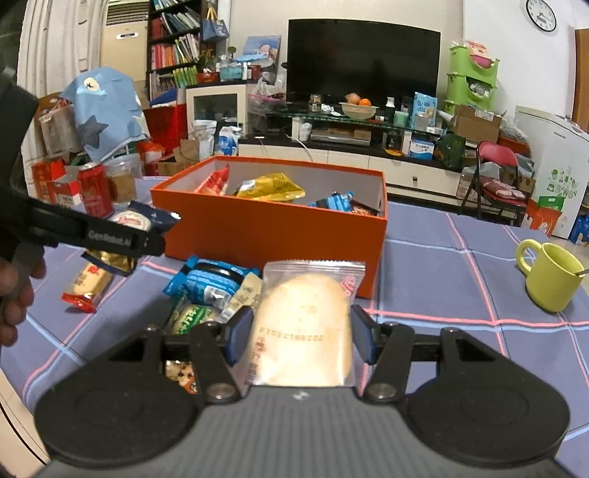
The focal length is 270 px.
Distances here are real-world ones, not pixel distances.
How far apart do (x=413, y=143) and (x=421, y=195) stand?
31.2cm

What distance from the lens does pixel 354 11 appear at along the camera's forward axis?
151.1 centimetres

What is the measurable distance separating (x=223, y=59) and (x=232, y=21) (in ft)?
1.548

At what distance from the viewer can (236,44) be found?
1818 mm

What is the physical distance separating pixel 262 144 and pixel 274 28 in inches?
45.09

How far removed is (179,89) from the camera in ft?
5.209

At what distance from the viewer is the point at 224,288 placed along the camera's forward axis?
0.283 meters

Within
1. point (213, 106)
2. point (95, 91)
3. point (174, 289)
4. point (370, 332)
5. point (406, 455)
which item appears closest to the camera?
point (406, 455)

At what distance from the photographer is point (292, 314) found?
13.1 cm

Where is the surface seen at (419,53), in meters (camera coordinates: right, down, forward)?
(0.738, -1.213, 1.319)

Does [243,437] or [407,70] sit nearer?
[243,437]

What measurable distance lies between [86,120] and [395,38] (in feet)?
6.141

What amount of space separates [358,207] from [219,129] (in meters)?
1.655

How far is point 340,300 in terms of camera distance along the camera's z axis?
13.9cm

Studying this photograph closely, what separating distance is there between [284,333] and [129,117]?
164.0 cm

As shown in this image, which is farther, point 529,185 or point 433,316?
point 529,185

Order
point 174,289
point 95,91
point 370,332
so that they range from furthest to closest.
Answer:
point 95,91
point 174,289
point 370,332

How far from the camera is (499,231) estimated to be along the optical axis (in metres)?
0.480

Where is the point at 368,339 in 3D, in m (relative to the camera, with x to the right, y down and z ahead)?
(0.025, 0.036, 0.098)

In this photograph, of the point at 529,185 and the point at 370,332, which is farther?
the point at 529,185

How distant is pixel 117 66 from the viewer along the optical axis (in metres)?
1.560

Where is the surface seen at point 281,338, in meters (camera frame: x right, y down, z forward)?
(-0.010, 0.044, 0.123)

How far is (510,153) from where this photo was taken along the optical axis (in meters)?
1.163
